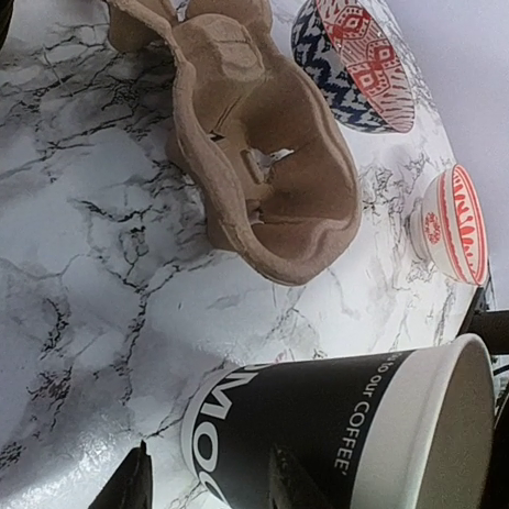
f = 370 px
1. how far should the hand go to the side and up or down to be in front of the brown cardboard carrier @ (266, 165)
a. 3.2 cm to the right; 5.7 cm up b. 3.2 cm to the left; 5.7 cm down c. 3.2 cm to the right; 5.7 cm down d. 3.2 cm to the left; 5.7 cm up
a
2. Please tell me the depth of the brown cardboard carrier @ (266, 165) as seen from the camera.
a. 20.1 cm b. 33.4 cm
a
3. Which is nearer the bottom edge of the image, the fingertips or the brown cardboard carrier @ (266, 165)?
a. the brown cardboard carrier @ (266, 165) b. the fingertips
b
